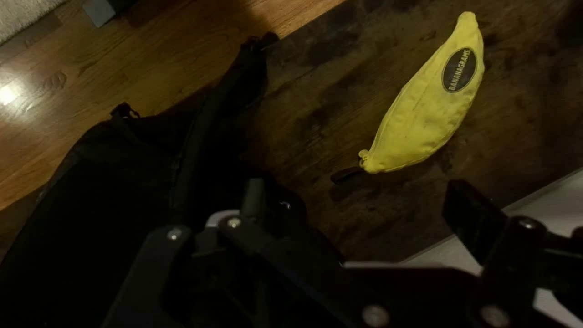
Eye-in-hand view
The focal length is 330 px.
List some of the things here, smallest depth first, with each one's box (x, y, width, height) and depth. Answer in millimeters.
black backpack: [0, 34, 306, 294], 366 mm
yellow banana pouch: [359, 12, 125, 162], 382 mm

